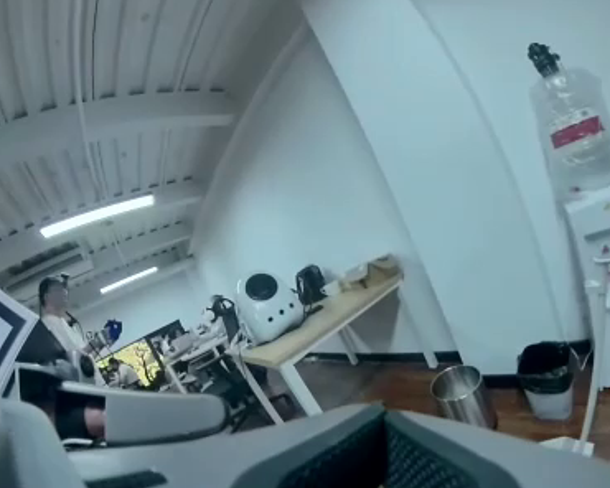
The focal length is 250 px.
Does the camera see the spot at pixel (287, 282) at a greater distance than the spot at pixel (404, 167)? Yes or no? Answer: Yes
What depth does the camera see the spot at pixel (312, 205) at? Tell me briefly. Answer: That's 2.10m.
Out of the spot at pixel (350, 154) and the spot at pixel (490, 310), which one is the farther away? Tell me briefly. Answer: The spot at pixel (350, 154) is the farther one.
Work out how far the spot at pixel (365, 295) is from the camera's viewpoint. Tell me briefly. Answer: Roughly 1.41m from the viewpoint.
Report the depth value at the spot at pixel (469, 86). Tell me briefly. Answer: It's about 0.92m away.
How far would I have to move to get from the spot at pixel (287, 282) to the spot at pixel (469, 86) in a straight line? Tell me briefly. Answer: Roughly 2.43m.
